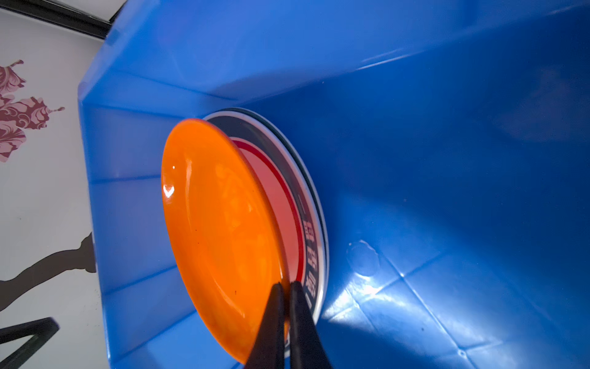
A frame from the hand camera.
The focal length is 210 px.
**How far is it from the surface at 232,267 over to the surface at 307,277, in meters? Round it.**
Approximately 0.06 m.

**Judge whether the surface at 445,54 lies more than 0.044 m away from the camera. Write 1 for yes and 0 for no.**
1

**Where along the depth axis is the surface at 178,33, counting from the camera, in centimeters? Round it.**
Approximately 9 cm.

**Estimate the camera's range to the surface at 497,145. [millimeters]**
Approximately 85 mm.

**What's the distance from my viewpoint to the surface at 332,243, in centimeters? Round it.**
Approximately 14 cm.

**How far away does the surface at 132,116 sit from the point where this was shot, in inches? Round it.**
Approximately 8 in.

